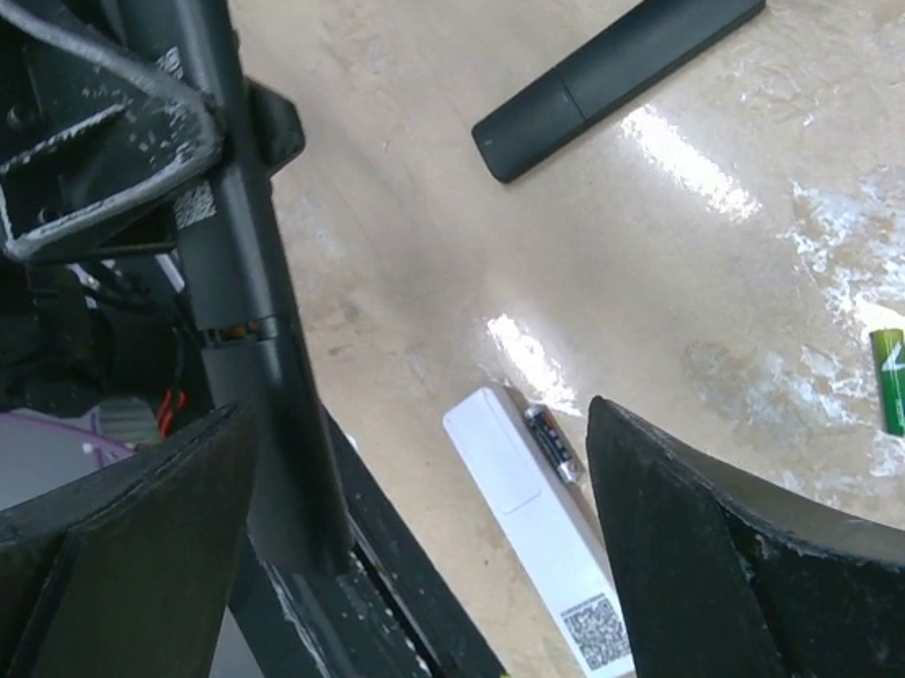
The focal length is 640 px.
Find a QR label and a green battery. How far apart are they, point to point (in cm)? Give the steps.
QR label: at (595, 623), depth ≈ 29.6 cm
Green battery: at (889, 341), depth ≈ 25.6 cm
Difference in the image plane ≈ 17.0 cm
Depth difference = 29.6 − 25.6 = 4.0 cm
Distance = √(difference in the image plane² + depth difference²) = √(17.0² + 4.0²) = 17.5 cm
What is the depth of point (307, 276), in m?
0.426
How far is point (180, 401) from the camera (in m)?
0.462
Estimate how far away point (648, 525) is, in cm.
10.6
